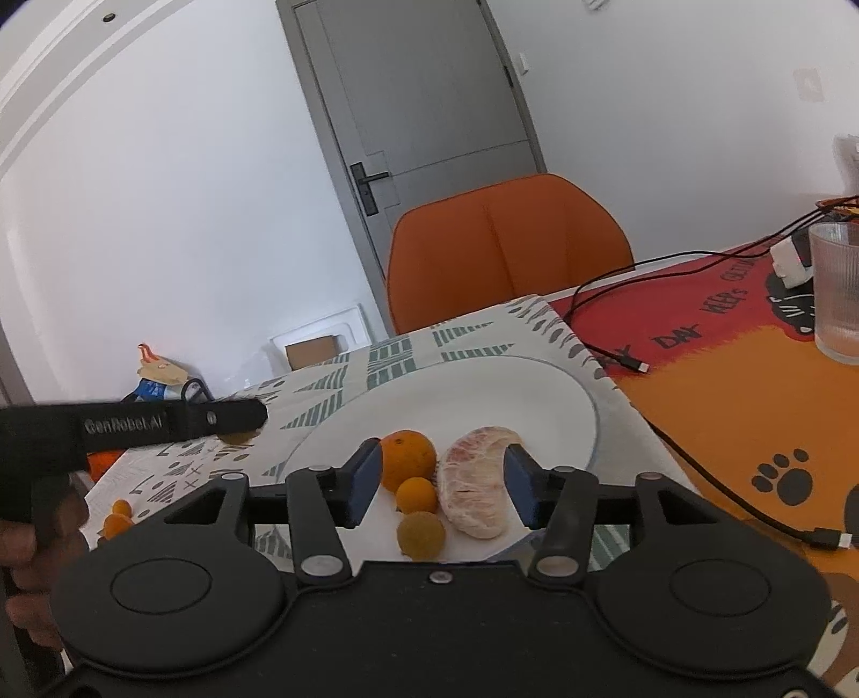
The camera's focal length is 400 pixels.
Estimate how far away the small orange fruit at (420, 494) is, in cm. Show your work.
True span ≈ 2.4 cm
Opposite edges: (395, 496), (436, 494)
Span in the image = √((436 − 395)² + (496 − 494)²) = 41 px
Depth = focal length × true span / span in the image = 400 × 2.4 / 41 = 23.4 cm
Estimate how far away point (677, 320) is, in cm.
36.1
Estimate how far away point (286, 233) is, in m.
1.616
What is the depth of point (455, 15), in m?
1.301
